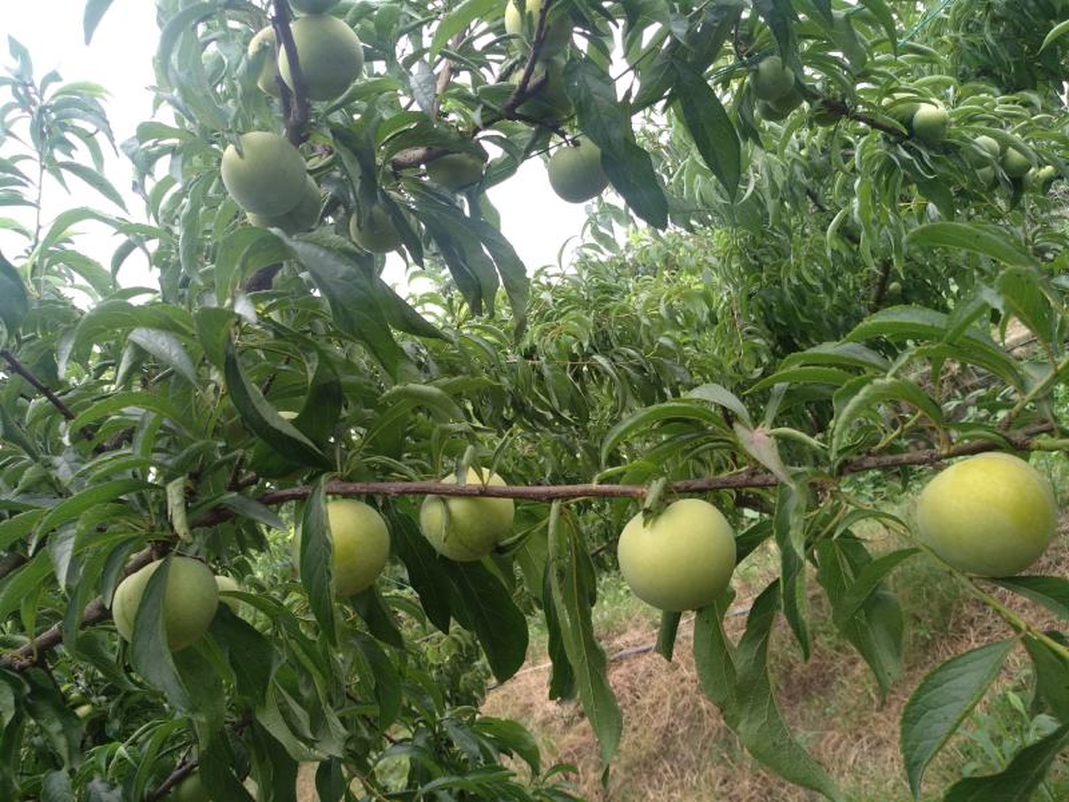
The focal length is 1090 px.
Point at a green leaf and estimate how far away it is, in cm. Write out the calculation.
Position in the image: (580, 632)
Edges: (553, 504), (607, 766)
Size in the image = sqrt((607 - 553)^2 + (766 - 504)^2) = 268 px
Real size ≈ 10.9 cm
Depth = focal length * real size / size in the image = 1090 * 10.9 / 268 = 44.3 cm
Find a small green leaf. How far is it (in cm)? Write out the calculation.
Position in the image: (318, 559)
Edges: (317, 480), (328, 642)
Size in the image = sqrt((328 - 317)^2 + (642 - 480)^2) = 162 px
Real size ≈ 6.1 cm
Depth = focal length * real size / size in the image = 1090 * 6.1 / 162 = 41.0 cm
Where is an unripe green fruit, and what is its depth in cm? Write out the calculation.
Position in the image: (988, 515)
Edges: (917, 516), (1057, 513)
Size in the image = sqrt((1057 - 917)^2 + (516 - 513)^2) = 140 px
Real size ≈ 5.0 cm
Depth = focal length * real size / size in the image = 1090 * 5.0 / 140 = 38.9 cm
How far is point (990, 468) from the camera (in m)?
0.388
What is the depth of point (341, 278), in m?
0.401
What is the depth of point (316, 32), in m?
0.473
